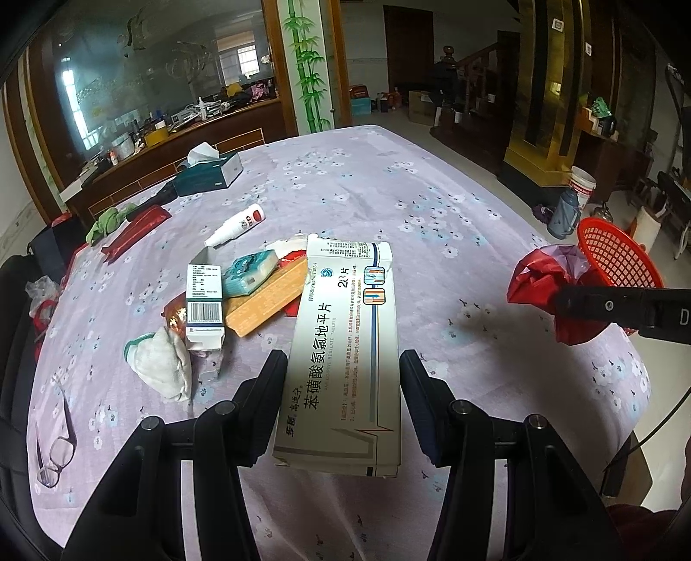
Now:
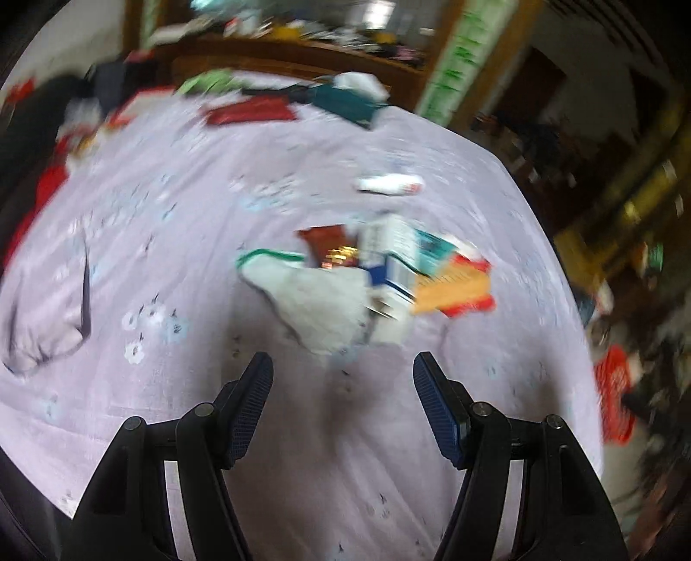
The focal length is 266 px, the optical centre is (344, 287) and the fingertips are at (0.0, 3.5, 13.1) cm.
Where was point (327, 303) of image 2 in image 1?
[150, 361]
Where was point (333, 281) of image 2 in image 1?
[146, 345]
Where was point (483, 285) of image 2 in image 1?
[302, 270]
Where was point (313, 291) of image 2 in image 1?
[142, 358]
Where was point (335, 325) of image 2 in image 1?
[161, 375]
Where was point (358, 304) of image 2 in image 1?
[166, 353]
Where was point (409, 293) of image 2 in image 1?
[213, 322]
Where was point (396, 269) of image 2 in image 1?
[195, 310]
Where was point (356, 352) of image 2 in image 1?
[213, 388]
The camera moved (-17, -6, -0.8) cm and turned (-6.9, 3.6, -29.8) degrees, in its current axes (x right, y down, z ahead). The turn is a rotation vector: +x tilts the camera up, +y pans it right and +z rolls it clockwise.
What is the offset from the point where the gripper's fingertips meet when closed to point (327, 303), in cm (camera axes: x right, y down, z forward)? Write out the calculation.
Same point in image 1: (150, 361)
Lens distortion: too large to triangulate
Estimated depth ≈ 17.8 cm
Right of the camera = (x - centre x) × depth / focal length = (327 - 344) × 17.8 / 266 = -1.1 cm
Down from the camera = (y - centre y) × depth / focal length = (303 - 287) × 17.8 / 266 = 1.1 cm
Offset = (right, down, depth) - fingertips = (-1.1, 1.1, 17.8) - (0.0, 3.5, 13.1) = (-1.1, -2.4, 4.7) cm
Between the fingers? no
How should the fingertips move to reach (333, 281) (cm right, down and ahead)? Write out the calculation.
Same point in image 1: (146, 345)
Lens distortion: too large to triangulate
Estimated depth ≈ 17.9 cm
Right of the camera = (x - centre x) × depth / focal length = (333 - 344) × 17.9 / 266 = -0.7 cm
Down from the camera = (y - centre y) × depth / focal length = (281 - 287) × 17.9 / 266 = -0.4 cm
Offset = (right, down, depth) - fingertips = (-0.7, -0.4, 17.9) - (0.0, 3.5, 13.1) = (-0.7, -3.9, 4.8) cm
Between the fingers? no
